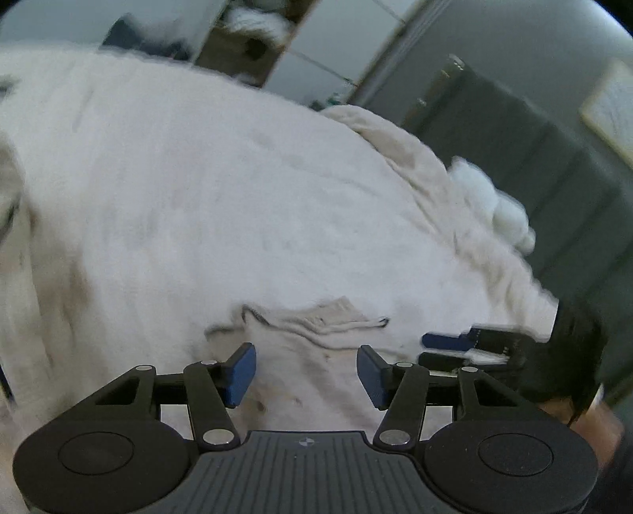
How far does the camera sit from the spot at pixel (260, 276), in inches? 10.3 in.
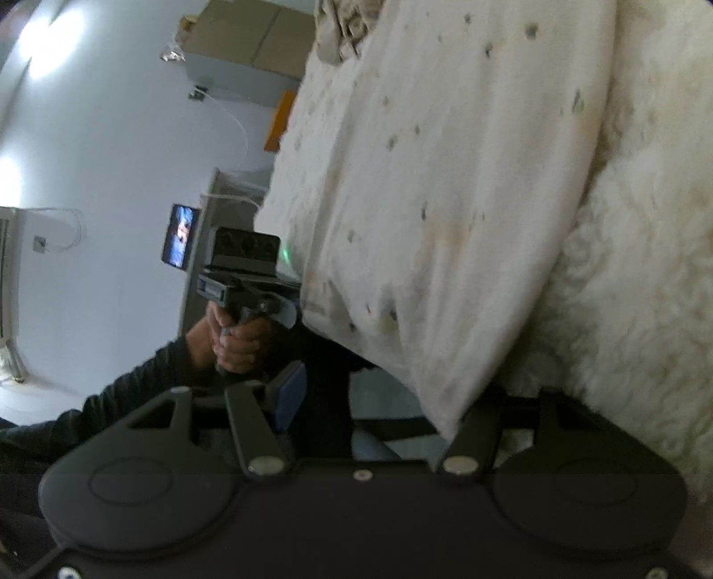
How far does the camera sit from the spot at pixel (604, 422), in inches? 2.6 in.
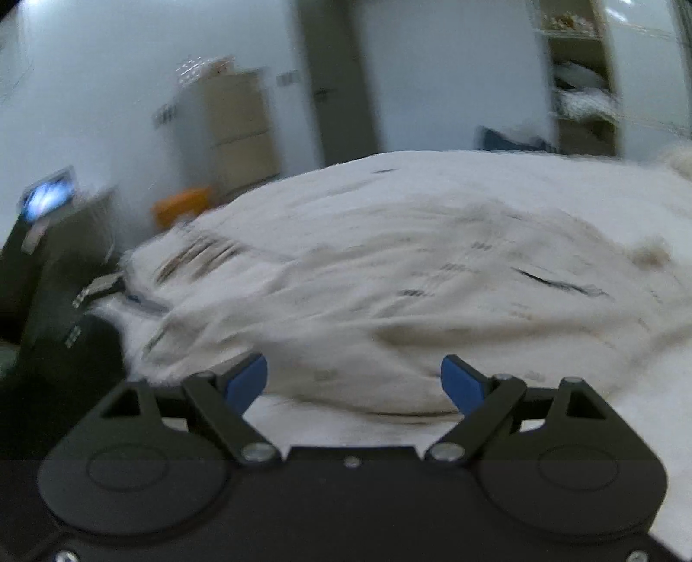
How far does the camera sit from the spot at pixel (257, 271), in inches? 19.2 in.
